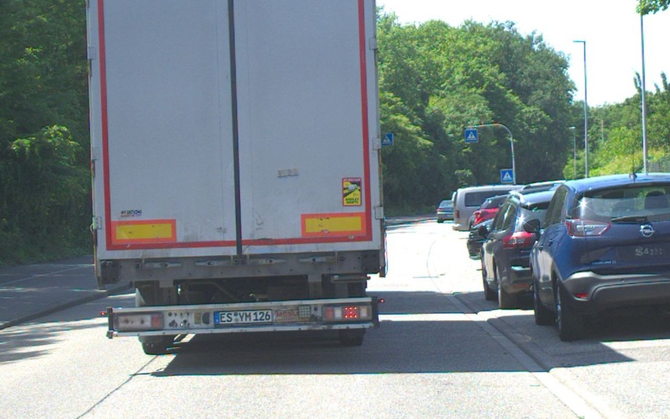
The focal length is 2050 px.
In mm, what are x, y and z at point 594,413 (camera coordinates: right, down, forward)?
(1786, 1393, 14062)

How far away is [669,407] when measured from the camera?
13917mm

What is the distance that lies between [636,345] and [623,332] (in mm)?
1529

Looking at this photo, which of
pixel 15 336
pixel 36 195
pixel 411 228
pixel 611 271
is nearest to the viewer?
pixel 411 228

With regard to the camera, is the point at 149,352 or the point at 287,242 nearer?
the point at 287,242

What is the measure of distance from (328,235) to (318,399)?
2.54 metres

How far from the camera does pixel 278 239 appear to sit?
690 inches

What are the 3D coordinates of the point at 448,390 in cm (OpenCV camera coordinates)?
(87, 139, 1580)

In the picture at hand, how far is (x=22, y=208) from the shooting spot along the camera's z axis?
57.6 meters

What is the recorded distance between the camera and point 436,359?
60.8ft

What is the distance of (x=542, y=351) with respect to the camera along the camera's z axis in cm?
1935

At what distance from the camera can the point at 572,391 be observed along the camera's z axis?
15.6m

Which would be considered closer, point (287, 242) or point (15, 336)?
point (287, 242)

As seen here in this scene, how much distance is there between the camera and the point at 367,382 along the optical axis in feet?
54.2

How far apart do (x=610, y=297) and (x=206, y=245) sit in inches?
170

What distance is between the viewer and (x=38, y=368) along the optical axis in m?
19.5

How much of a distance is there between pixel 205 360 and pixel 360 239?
8.00 ft

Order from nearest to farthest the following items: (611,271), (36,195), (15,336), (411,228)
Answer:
(411,228), (611,271), (15,336), (36,195)

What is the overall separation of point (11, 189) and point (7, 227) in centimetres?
375

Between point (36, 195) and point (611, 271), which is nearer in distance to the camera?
point (611, 271)

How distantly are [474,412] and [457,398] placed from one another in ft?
3.13

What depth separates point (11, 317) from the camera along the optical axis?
2955cm

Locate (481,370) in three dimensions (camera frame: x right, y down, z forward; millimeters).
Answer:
(1230, 1350, 17249)
